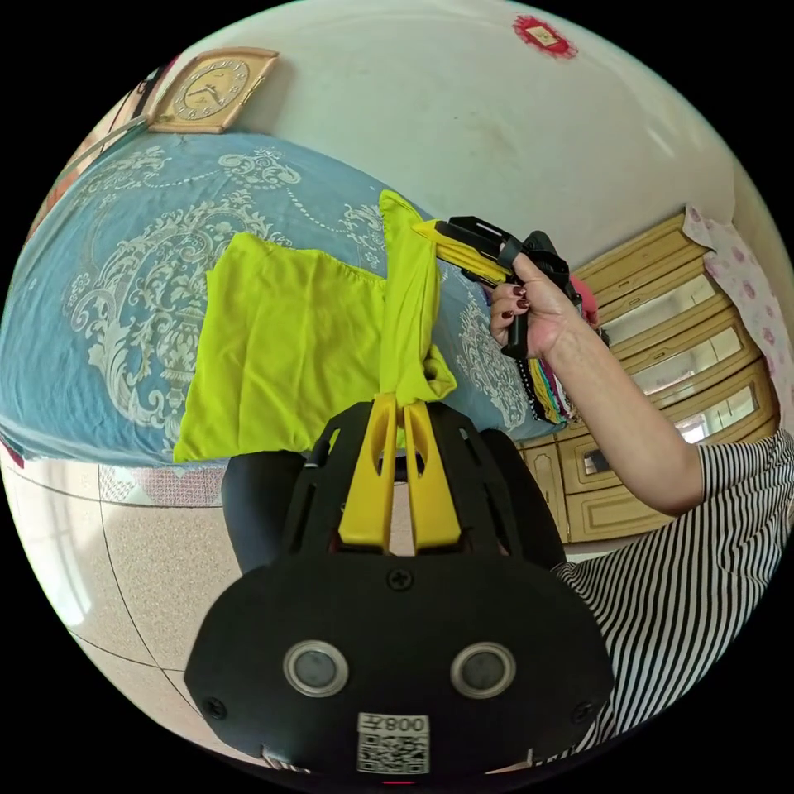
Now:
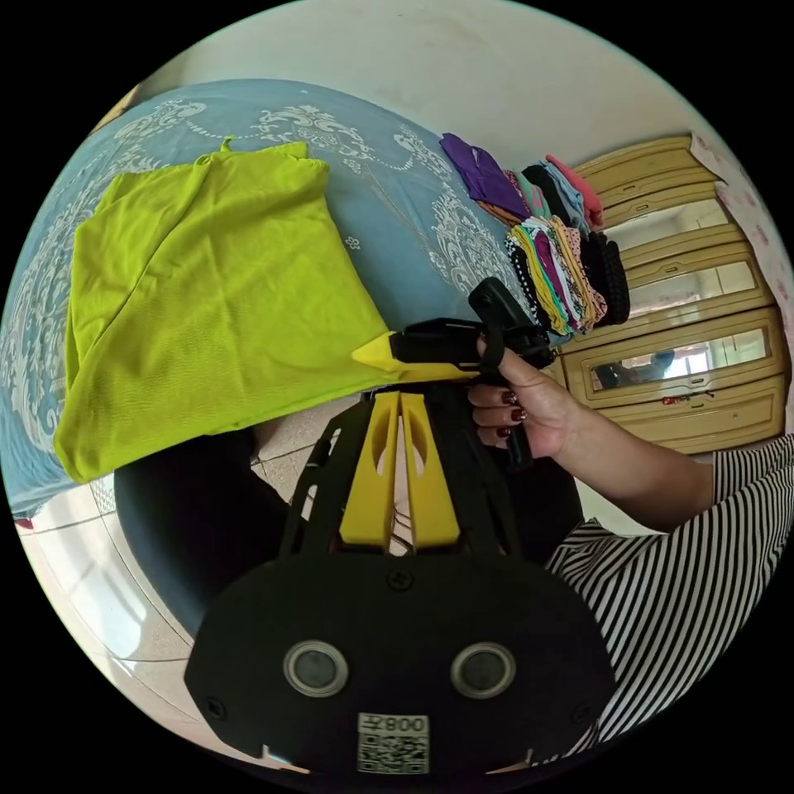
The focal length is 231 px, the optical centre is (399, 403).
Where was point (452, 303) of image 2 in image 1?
[469, 395]
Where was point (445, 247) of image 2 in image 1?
[467, 351]
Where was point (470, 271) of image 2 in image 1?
[483, 371]
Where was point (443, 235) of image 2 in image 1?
[466, 341]
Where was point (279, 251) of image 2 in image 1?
[370, 345]
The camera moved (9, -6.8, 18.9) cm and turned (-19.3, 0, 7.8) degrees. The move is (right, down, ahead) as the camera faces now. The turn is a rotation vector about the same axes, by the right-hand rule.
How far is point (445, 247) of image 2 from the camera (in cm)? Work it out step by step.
In image 1: (467, 351)
Lens distortion: too large to triangulate
Depth by eye: about 63.2 cm
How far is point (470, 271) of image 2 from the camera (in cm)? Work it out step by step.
In image 1: (483, 371)
Lens distortion: too large to triangulate
Depth by eye: about 68.7 cm
